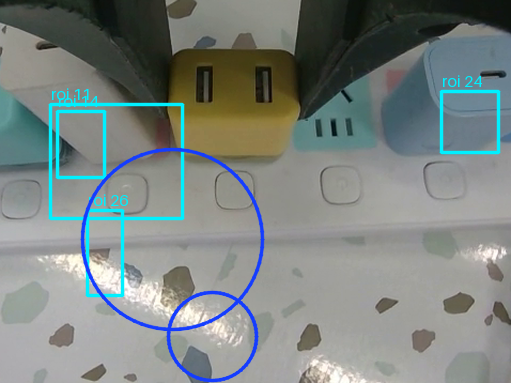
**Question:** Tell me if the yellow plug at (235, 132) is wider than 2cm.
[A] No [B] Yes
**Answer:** [B]

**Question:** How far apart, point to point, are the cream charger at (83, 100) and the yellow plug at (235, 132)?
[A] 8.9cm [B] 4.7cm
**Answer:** [B]

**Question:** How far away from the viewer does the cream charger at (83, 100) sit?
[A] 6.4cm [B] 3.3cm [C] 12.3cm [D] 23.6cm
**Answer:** [C]

